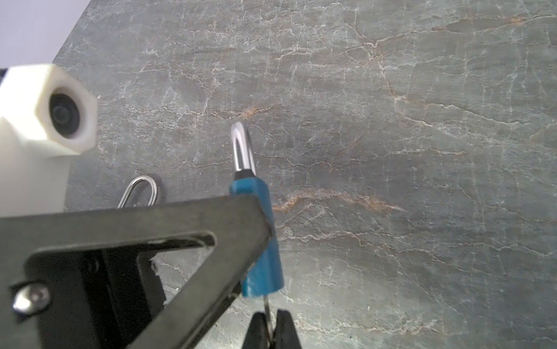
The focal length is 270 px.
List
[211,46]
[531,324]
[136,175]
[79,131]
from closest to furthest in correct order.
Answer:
[79,131]
[531,324]
[136,175]
[211,46]

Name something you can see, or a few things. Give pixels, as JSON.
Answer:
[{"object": "thin metal key", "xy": [267, 303]}]

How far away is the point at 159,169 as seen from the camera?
0.323 metres

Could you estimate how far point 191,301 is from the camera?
2.87 inches

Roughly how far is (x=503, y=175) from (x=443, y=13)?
0.165 metres

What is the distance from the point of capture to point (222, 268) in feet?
0.247

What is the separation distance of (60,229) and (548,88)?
0.341 m

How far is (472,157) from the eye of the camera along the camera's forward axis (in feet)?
0.769

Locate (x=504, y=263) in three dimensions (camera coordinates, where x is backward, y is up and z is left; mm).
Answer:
(-207, -62, -168)

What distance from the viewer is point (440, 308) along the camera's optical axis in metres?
0.210

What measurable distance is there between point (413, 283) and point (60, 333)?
0.744 feet

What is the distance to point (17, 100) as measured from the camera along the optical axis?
0.335ft

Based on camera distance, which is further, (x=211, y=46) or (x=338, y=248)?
(x=211, y=46)

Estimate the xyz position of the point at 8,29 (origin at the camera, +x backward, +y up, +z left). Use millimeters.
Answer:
(-430, 226, 453)

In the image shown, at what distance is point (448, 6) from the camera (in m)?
0.282

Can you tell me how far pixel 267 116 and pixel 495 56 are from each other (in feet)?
0.723

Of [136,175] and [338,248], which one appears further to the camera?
[136,175]

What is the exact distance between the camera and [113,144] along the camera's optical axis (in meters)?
0.357
